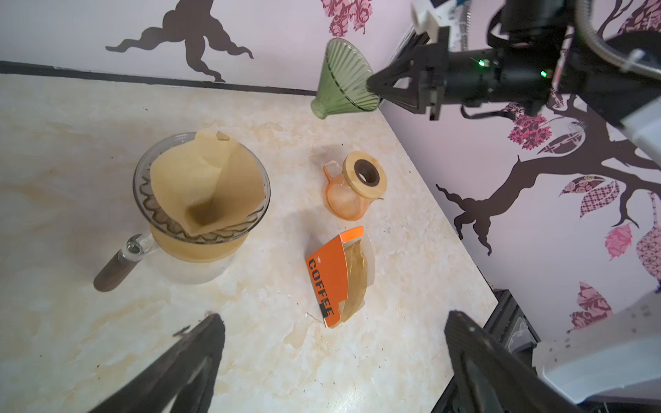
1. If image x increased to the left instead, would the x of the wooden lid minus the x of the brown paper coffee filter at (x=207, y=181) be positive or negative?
Negative.
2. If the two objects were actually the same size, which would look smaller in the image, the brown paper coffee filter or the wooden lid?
The wooden lid.
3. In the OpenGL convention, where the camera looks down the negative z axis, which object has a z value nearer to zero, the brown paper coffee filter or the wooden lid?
The brown paper coffee filter.
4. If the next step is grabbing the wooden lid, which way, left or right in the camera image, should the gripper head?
Right.
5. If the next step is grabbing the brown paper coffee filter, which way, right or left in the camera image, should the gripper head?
Left.
